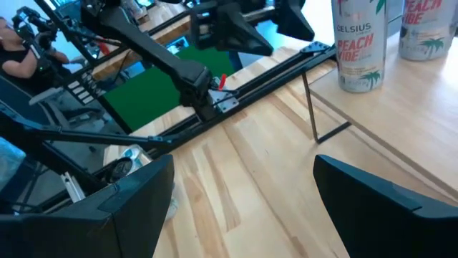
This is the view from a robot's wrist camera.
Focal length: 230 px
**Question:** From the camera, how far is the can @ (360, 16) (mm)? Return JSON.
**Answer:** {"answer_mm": 240}

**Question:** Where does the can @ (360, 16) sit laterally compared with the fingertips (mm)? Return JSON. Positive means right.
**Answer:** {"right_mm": 127}

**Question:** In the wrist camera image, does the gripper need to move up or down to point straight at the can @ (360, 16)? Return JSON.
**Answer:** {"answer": "up"}

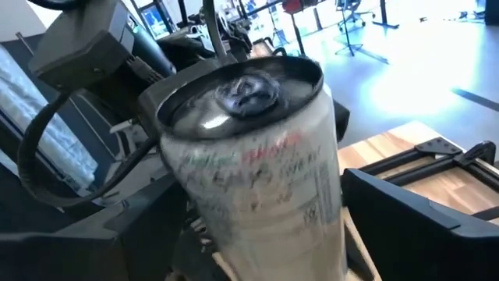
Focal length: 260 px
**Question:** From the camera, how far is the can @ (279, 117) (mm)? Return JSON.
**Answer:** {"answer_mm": 71}

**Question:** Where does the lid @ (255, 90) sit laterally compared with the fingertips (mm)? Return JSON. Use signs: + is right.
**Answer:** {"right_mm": -8}

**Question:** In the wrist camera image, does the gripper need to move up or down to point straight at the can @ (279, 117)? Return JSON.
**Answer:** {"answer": "up"}

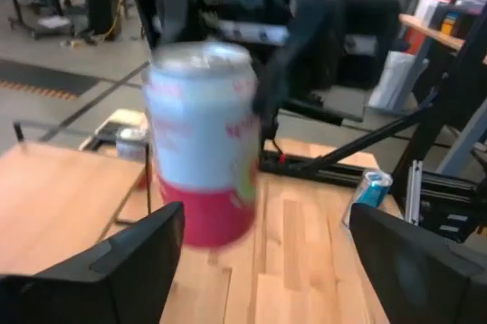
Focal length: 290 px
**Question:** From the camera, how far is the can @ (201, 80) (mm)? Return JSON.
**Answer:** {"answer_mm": 140}

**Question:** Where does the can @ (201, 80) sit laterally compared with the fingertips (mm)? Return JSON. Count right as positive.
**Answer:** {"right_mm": -29}

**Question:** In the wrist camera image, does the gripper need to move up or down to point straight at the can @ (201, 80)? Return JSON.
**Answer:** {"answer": "up"}

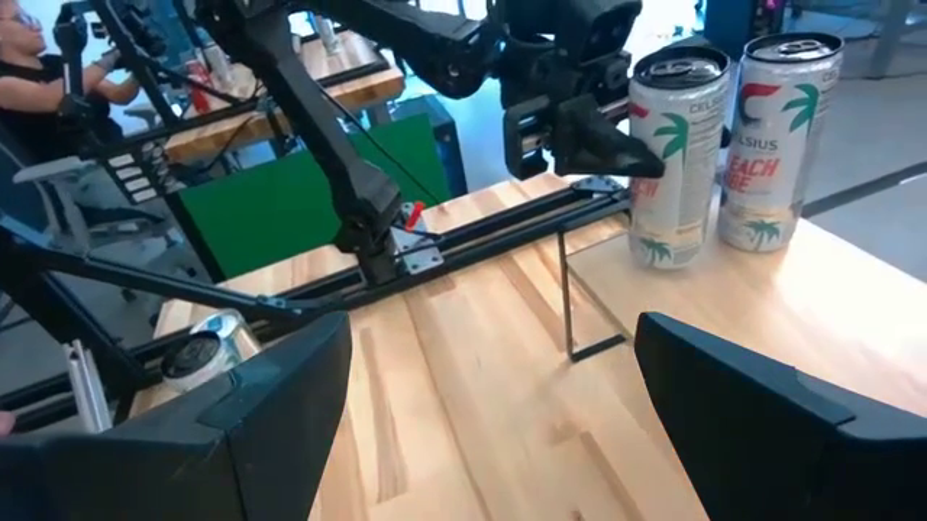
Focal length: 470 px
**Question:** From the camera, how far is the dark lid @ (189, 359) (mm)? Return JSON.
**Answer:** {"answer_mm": 415}

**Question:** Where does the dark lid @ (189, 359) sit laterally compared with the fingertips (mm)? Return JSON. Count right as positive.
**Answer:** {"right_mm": -251}

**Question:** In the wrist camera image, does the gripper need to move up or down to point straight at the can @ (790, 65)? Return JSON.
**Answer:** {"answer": "up"}

